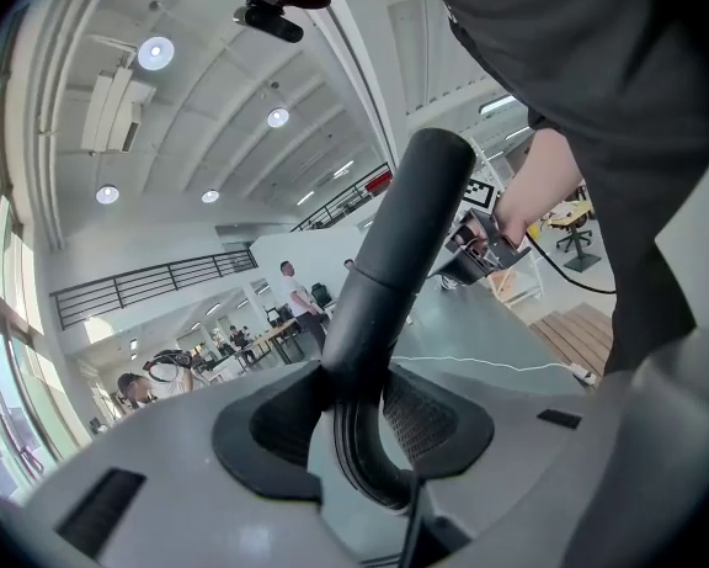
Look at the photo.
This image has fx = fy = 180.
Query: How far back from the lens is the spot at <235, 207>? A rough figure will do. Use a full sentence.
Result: Relative to the camera, the spot at <235, 207> sits at a depth of 6.8 m.
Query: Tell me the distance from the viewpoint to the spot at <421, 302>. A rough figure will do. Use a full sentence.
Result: The distance between the lens and the spot at <421, 302> is 3.1 m.
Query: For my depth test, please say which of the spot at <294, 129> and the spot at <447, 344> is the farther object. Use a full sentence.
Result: Depth comparison of the spot at <294, 129> and the spot at <447, 344>: the farther is the spot at <294, 129>.
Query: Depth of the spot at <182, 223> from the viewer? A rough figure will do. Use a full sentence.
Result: The z-distance from the camera to the spot at <182, 223> is 4.6 m.
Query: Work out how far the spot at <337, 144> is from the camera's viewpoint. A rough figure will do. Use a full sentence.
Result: By my estimate, the spot at <337, 144> is 6.9 m from the camera.
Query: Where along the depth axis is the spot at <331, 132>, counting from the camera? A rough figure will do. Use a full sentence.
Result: The camera is separated from the spot at <331, 132> by 6.0 m.
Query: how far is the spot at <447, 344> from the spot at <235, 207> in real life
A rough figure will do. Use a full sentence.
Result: The spot at <447, 344> lies at a distance from the spot at <235, 207> of about 8.9 m.
